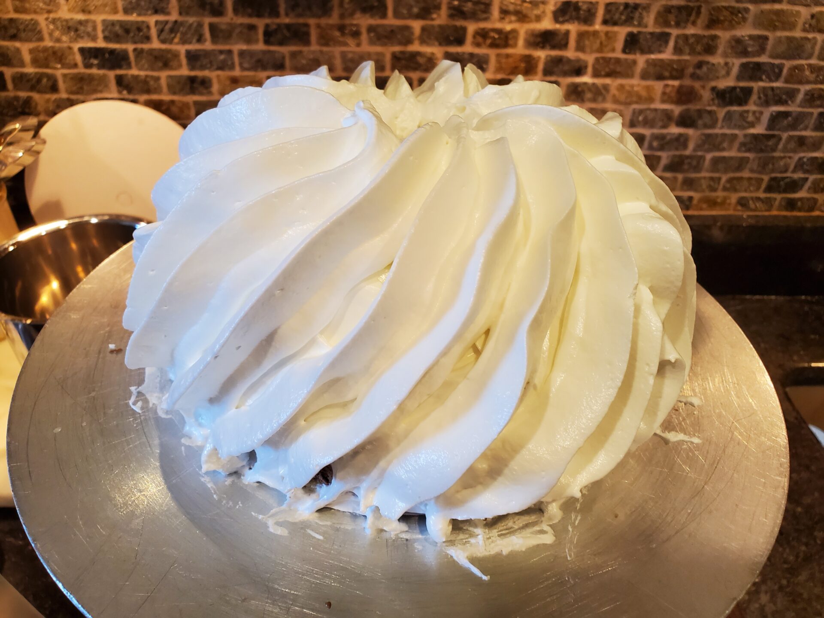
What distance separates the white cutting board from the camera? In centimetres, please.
90.0 centimetres.
